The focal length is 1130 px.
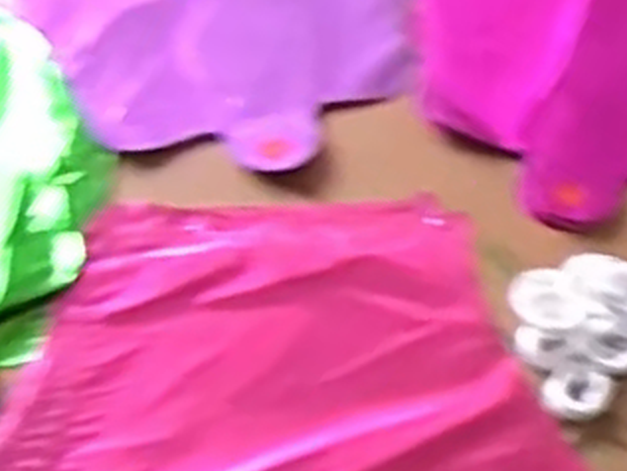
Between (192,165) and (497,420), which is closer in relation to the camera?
(497,420)

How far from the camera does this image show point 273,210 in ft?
1.825

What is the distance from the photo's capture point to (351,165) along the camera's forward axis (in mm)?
568

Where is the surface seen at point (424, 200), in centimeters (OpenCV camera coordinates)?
(5.4, -1.7, 55.3)

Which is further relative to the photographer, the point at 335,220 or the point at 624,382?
the point at 335,220

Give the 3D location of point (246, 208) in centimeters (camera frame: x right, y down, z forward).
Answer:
(-3.2, -1.2, 55.8)

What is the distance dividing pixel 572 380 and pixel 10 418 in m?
0.248

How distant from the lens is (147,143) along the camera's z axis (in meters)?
0.580

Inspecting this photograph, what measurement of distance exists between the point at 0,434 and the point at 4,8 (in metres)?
0.250

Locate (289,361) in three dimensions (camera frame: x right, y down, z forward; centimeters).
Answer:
(-1.0, 5.7, 50.9)

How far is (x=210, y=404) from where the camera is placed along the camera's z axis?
0.502 meters

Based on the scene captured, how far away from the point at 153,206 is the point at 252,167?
0.051 meters

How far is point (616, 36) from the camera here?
607 mm

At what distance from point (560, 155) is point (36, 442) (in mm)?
284

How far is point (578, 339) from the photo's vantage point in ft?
1.621

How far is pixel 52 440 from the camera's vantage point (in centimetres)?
49.5

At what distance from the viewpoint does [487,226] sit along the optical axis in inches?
21.46

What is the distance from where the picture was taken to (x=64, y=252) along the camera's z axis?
543 millimetres

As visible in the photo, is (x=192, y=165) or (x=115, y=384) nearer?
(x=115, y=384)

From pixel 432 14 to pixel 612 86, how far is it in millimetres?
106
